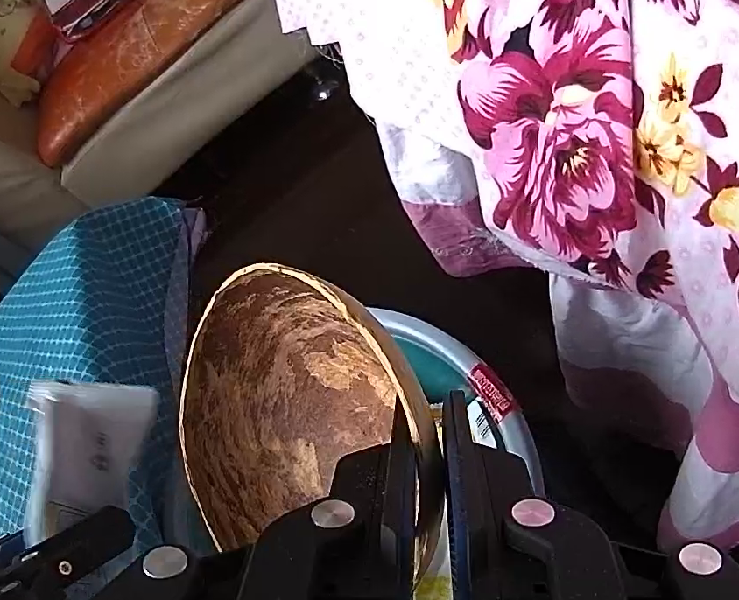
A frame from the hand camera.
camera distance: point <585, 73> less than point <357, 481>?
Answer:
no
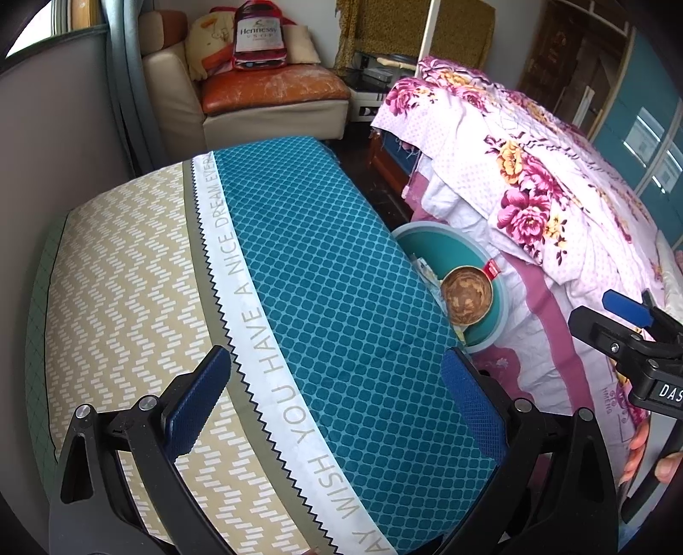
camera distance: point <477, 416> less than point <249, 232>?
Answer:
yes
